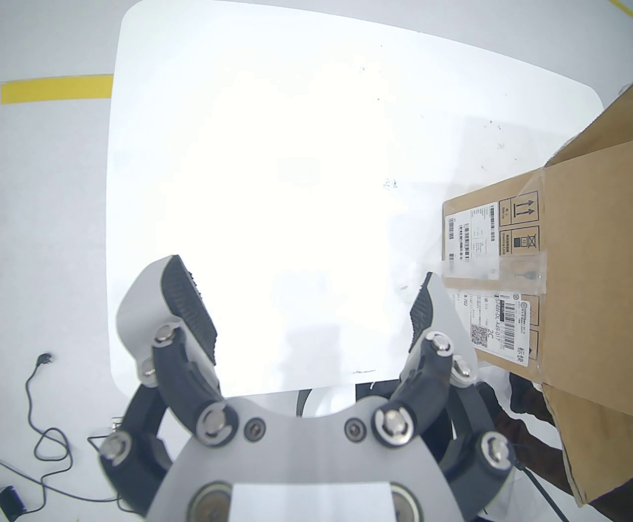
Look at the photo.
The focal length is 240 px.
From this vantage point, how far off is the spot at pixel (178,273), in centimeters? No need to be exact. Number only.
10

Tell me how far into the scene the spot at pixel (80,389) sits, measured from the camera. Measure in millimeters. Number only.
346

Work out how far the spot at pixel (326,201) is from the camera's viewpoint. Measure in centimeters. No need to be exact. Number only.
36

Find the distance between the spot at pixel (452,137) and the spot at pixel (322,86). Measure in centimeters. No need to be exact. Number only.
23

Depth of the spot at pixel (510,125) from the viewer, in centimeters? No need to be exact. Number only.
39

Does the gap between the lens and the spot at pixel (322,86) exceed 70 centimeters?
nope

